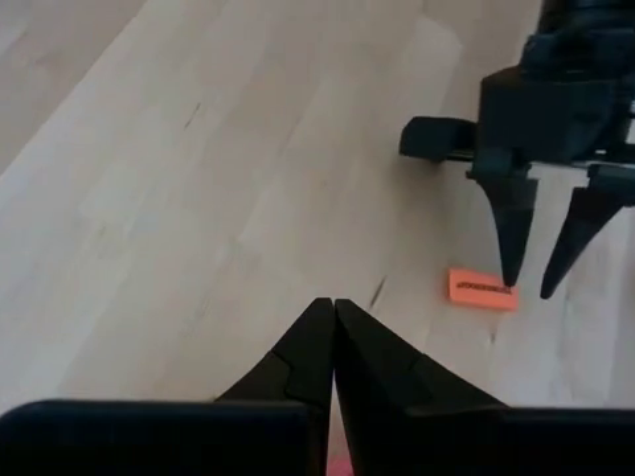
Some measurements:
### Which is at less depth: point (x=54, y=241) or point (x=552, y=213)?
Point (x=54, y=241).

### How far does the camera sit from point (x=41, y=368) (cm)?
About 21.9 cm.

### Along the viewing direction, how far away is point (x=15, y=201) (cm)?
About 24.1 cm.

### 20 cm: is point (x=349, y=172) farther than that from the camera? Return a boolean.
True

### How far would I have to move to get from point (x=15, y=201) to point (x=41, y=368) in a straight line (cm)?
About 9.9 cm.

